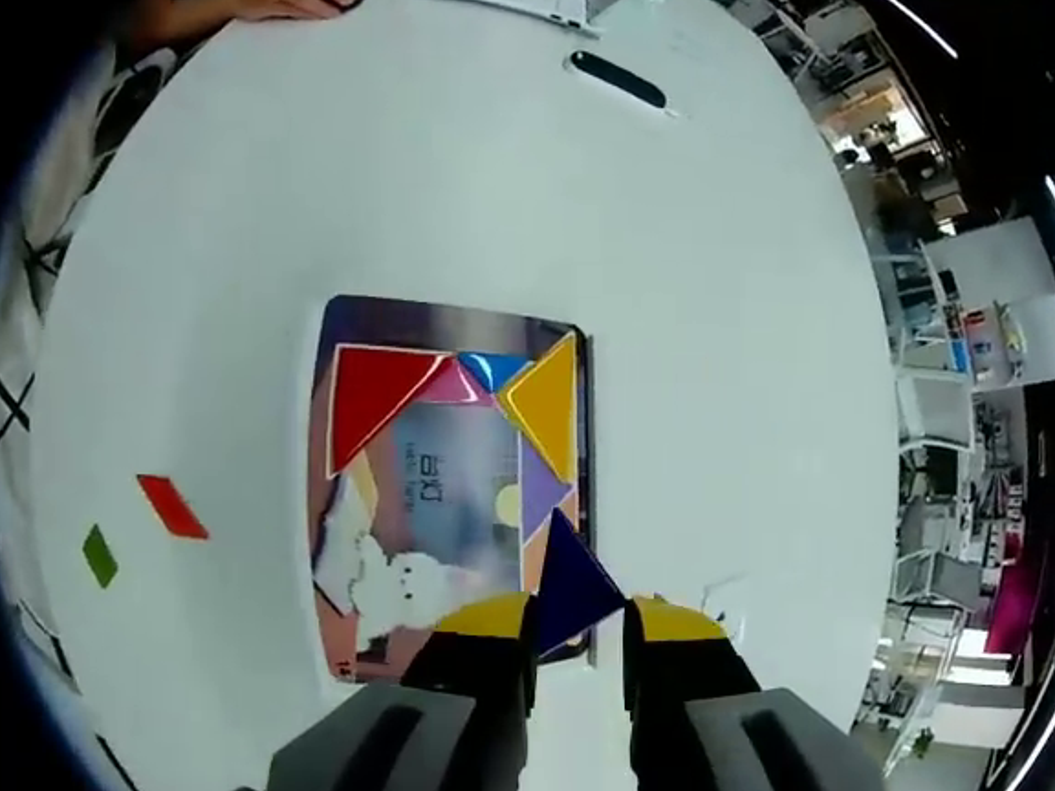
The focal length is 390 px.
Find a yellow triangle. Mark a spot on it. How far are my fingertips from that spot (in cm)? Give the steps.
Where the fingertips would meet: pixel (612, 576), depth: about 12.8 cm
Yellow triangle: pixel (539, 396), depth: about 20.9 cm
Ahead = object depth - fingertip depth = 20.9 - 12.8 = 8.1 cm
Right of the fingertips: about -3.3 cm
Down from the fingertips: about -6.7 cm
Total distance = sqrt(ahead^2 + right^2 + down^2) = sqrt(8.1^2 + (-3.3)^2 + (-6.7)^2) = 11.0 cm
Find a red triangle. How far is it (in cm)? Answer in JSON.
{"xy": [376, 379], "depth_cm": 16.8}
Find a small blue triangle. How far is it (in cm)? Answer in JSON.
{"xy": [579, 594], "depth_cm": 11.9}
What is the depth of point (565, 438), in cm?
21.3
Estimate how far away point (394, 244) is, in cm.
19.4
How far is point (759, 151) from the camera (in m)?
0.43
